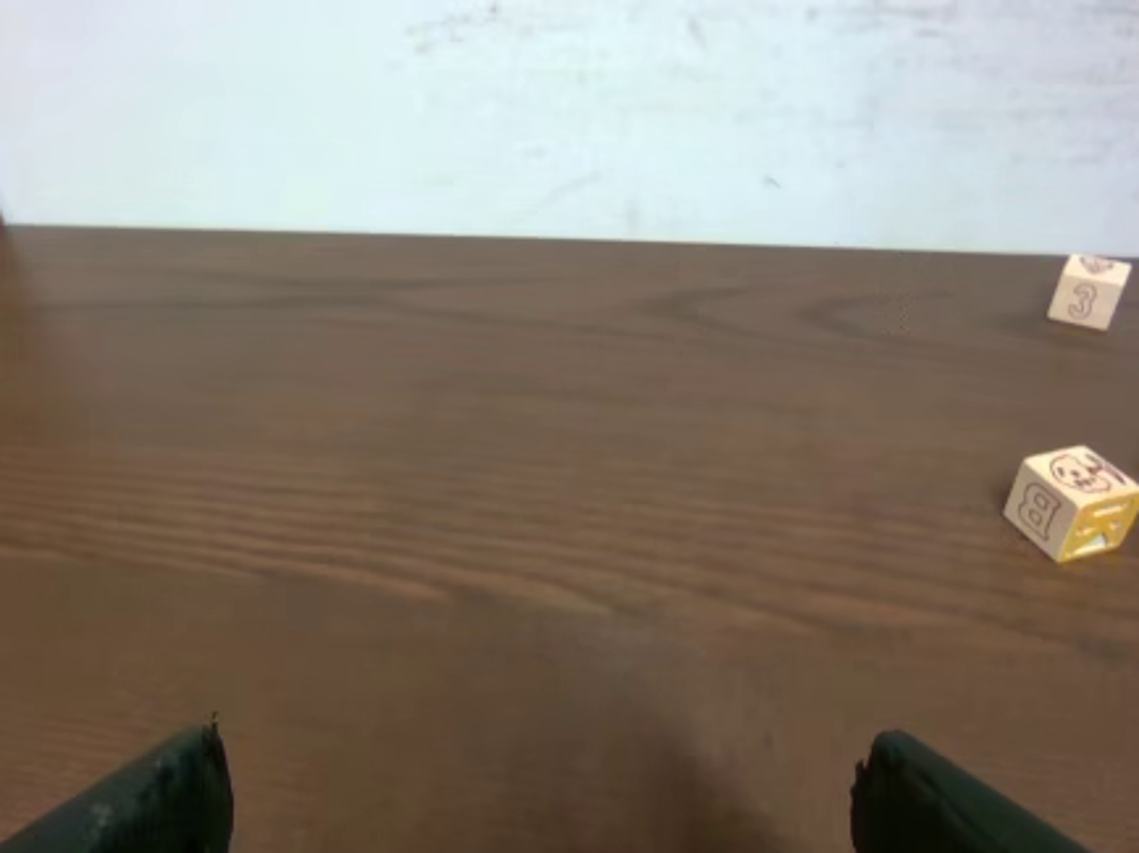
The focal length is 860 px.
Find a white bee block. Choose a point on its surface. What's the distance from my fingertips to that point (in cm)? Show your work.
Where the fingertips would meet: at (535, 775), depth ≈ 9.5 cm
White bee block: at (1095, 276), depth ≈ 45.3 cm
Ahead = object depth - fingertip depth = 45.3 - 9.5 = 35.8 cm
Right of the fingertips ≈ 29.6 cm
Down from the fingertips ≈ -13.9 cm
Straight-line distance = √(ahead² + right² + down²) = √(35.8² + 29.6² + (-13.9)²) = 48.5 cm
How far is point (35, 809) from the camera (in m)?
0.256
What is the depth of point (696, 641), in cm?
29.9
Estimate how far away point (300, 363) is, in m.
0.470
